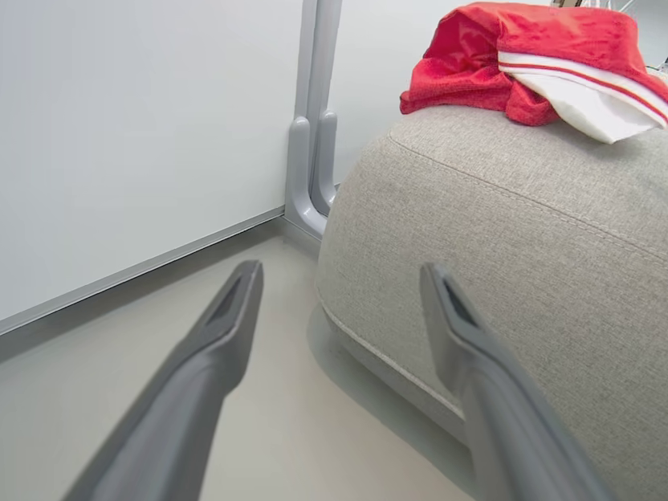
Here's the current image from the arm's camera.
The front-to-back separation from the spot at <537, 323> back to the spot at <484, 14> is 7.6 centimetres.
The z-distance from the camera to the spot at <607, 84> is 32.6 centimetres.
When the spot at <454, 429> and the spot at <380, 96> are compared by camera distance, the farther is the spot at <380, 96>.
In this photo, of the spot at <519, 307> and the spot at <22, 429>, the one closer to the camera is the spot at <519, 307>.
The spot at <454, 429> and the spot at <380, 96> are 63.6 centimetres apart.
The straight-line distance between the spot at <519, 307> and the spot at <607, 84> is 20.5 centimetres.
